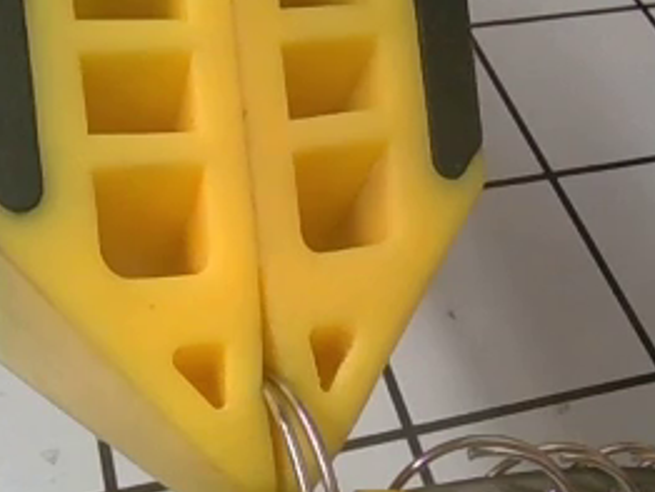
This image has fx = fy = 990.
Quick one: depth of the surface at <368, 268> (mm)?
Approx. 99 mm
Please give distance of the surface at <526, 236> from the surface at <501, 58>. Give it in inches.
Approx. 4.3 in
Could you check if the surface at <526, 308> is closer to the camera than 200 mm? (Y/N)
N
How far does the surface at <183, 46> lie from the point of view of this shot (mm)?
Approx. 95 mm
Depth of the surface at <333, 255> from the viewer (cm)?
Approx. 9.8 cm
